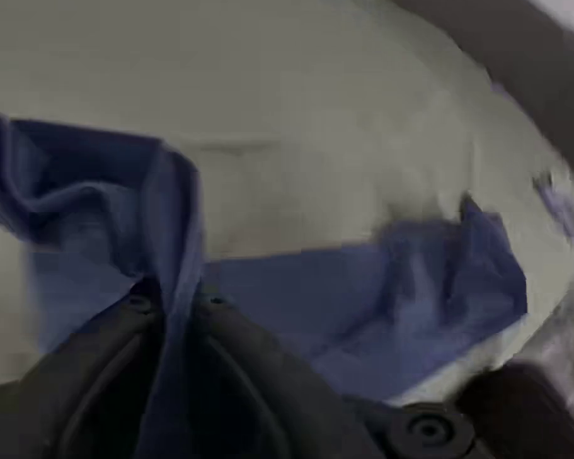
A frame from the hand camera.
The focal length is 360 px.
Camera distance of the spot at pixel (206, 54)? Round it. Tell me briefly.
Depth: 44 centimetres.
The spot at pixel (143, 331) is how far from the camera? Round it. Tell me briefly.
8 centimetres or so.
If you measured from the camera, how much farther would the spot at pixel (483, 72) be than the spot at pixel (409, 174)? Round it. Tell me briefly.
Around 44 centimetres deeper.
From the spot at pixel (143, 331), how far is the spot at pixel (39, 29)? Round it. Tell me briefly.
About 49 centimetres apart.
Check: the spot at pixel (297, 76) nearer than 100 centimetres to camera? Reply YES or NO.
YES
